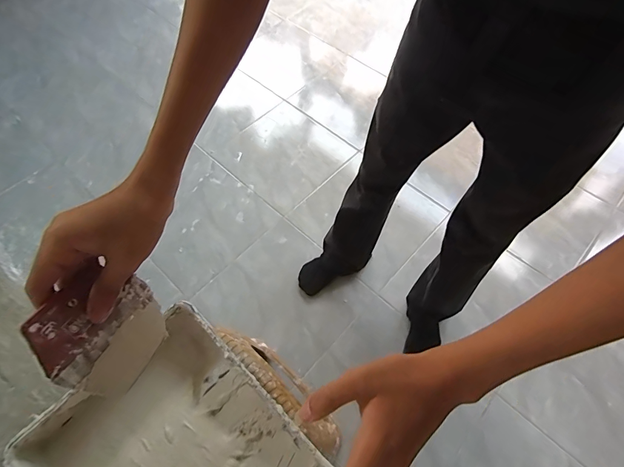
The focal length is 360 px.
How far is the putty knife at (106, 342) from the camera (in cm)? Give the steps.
Edge pixels: (51, 381), (147, 284)
True span across the view: about 11.2 cm
Apparent span = sqrt((147 - 51)^2 + (381 - 284)^2) = 136 px
Distance = focal length * true span / apparent span = 360 * 11.2 / 136 = 29.6 cm
